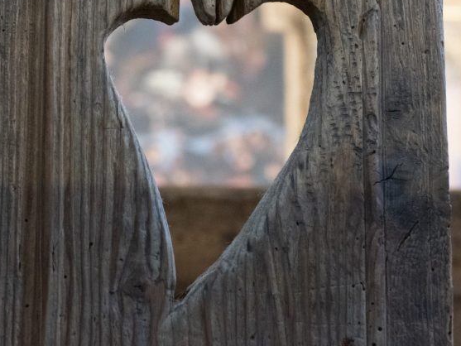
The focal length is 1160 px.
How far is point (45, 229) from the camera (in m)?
0.204
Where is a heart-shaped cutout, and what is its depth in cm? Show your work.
Position in the image: (213, 112)
Edge pixels: (181, 294), (226, 23)
Size in pixels = √((226 − 181)² + (294 − 23)²) = 275 px
Actual size ≈ 12.0 cm
Depth = focal length × actual size ÷ size in pixels = 1160 × 12.0 ÷ 275 = 50.6 cm
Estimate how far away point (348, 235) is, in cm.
20.5
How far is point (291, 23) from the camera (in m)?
0.508
